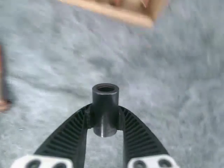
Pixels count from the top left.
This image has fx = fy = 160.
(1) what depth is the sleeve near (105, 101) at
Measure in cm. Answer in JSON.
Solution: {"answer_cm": 10.2}
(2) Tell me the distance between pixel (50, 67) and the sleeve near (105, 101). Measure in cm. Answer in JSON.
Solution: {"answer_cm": 10.4}
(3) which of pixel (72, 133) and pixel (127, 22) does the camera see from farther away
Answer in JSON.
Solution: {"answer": "pixel (127, 22)"}
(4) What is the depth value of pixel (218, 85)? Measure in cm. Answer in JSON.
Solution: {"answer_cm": 17.7}
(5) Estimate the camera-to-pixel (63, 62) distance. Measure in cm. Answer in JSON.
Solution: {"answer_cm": 17.6}
